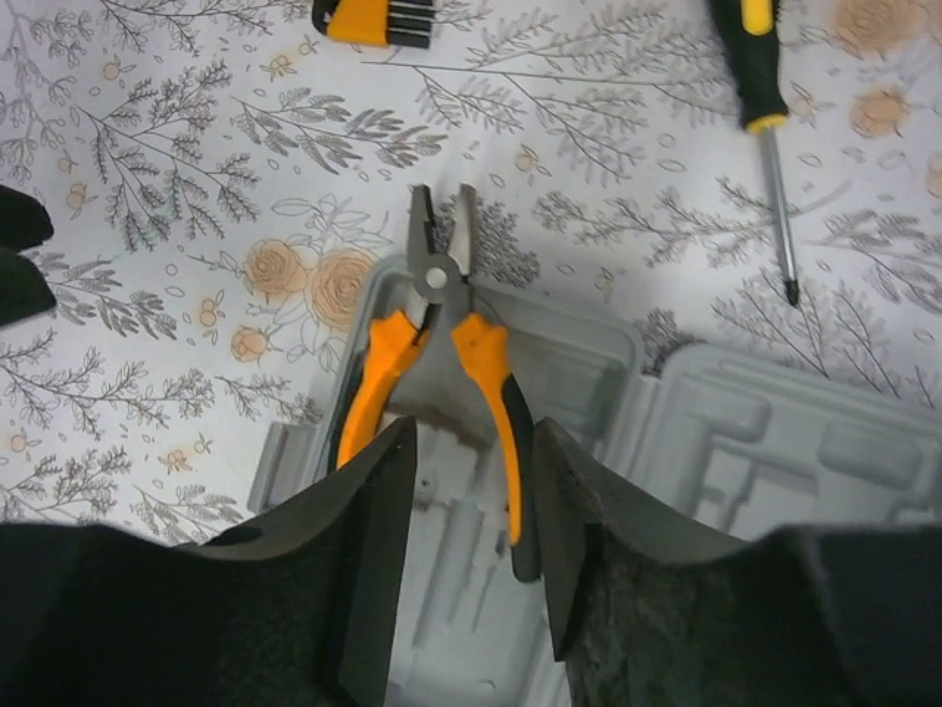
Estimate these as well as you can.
Suppose the screwdriver located at (744, 22) was accidentally set down in the pliers located at (439, 287)'s spot. To return it, should it go left or right in this view? Right
Which direction should the pliers located at (439, 287) be nudged, right or left, to bring it sideways toward the screwdriver located at (744, 22) in the picture? Right
